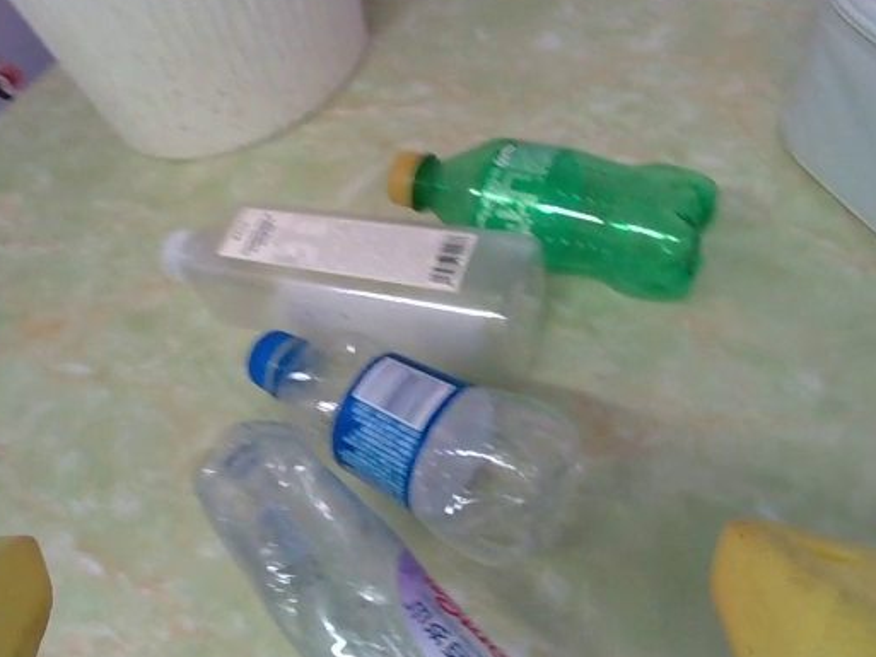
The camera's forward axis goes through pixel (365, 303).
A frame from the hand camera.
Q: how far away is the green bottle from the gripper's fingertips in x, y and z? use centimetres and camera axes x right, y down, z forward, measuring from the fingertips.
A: (10.8, -7.1, 19.7)
